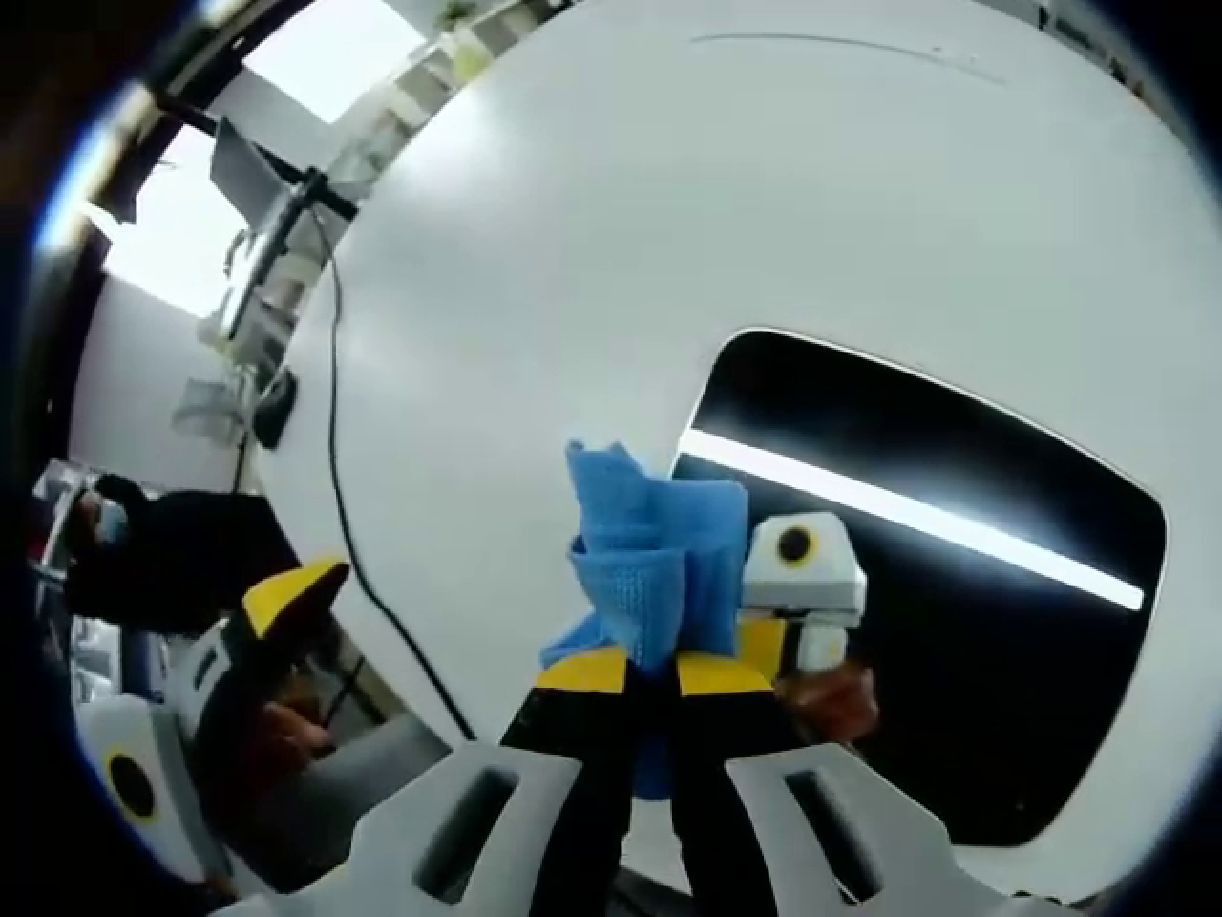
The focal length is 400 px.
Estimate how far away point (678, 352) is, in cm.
15.5
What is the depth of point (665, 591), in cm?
9.6
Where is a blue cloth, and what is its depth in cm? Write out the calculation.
Pixel: (659, 549)
Edge pixels: (570, 553), (741, 574)
Size in pixels = √((741 - 570)² + (574 - 553)²) = 172 px
True size ≈ 4.6 cm
Depth = focal length · true size / size in pixels = 400 · 4.6 / 172 = 10.7 cm
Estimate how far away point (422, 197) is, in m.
0.29
